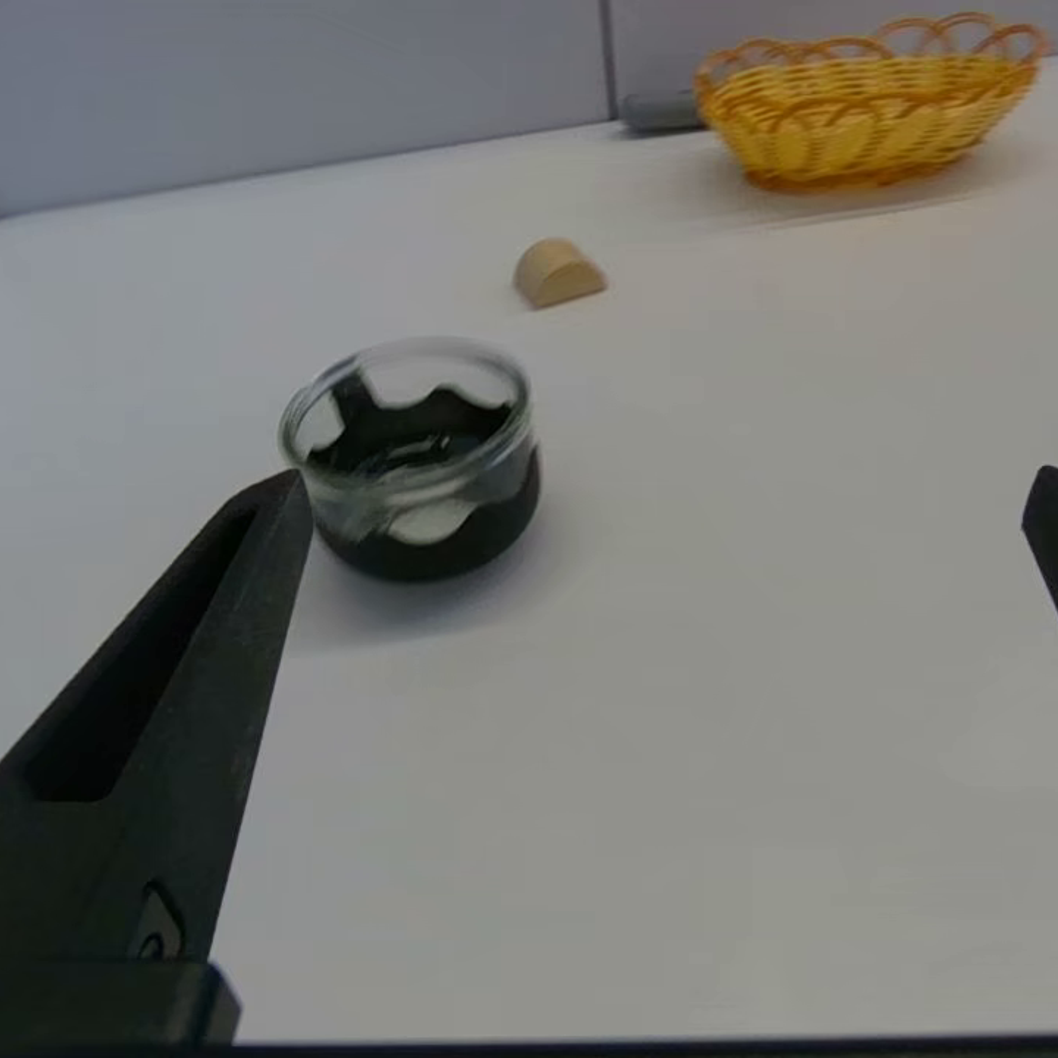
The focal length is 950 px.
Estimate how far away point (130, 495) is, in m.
0.354
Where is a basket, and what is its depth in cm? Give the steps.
Position in the image: (847, 112)
Opposite edges: (712, 126), (1032, 82)
Size in the image = √((1032 - 712)² + (126 - 82)²) = 323 px
Physical size ≈ 15.9 cm
Distance = focal length × physical size / size in the image = 950 × 15.9 / 323 = 46.8 cm
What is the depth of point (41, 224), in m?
0.568
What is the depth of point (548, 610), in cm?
29.0
